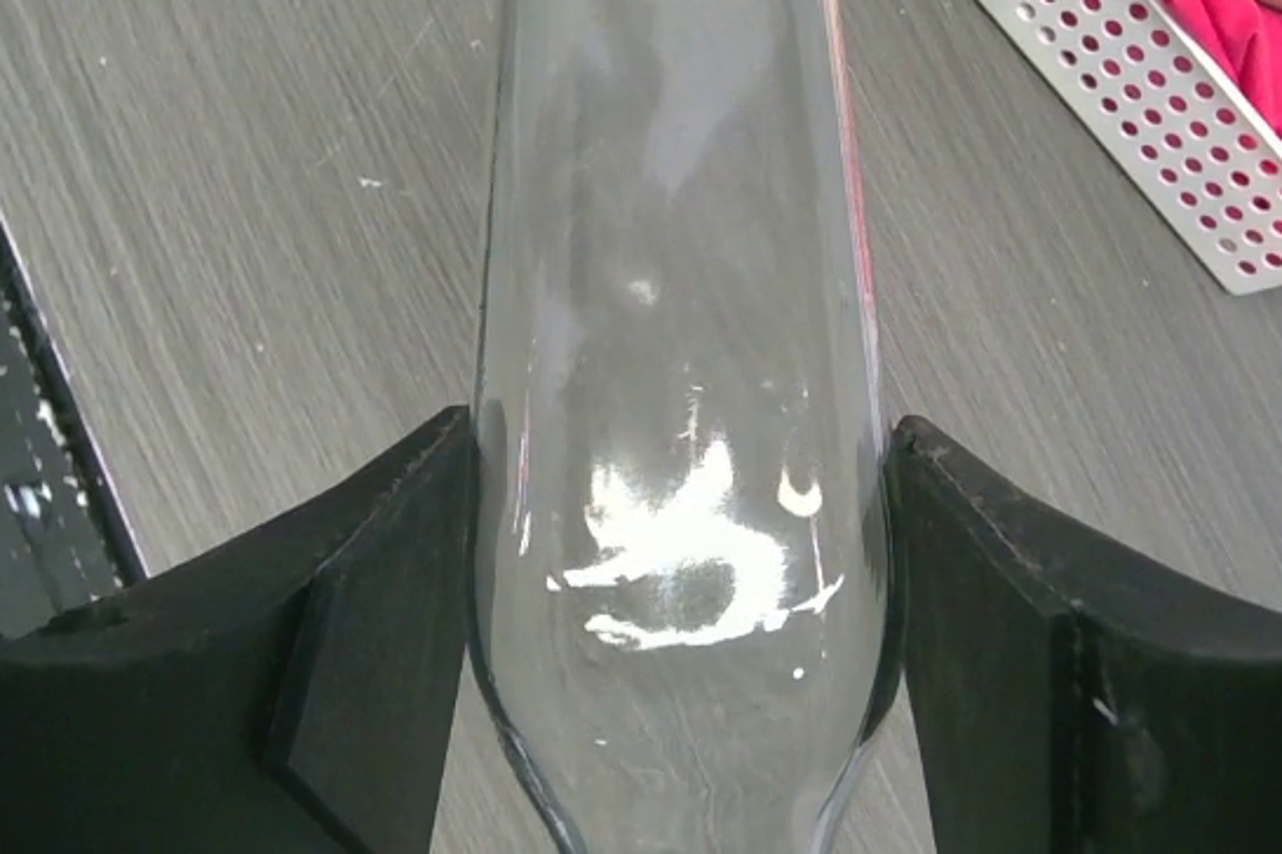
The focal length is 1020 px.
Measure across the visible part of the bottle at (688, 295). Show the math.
True size ≈ 5.3 cm
Endpoints: (484, 295), (869, 295)
Apparent size = 869 − 484 = 385 px
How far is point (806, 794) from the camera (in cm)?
11.8
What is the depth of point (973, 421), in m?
0.441
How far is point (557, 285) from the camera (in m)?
0.138
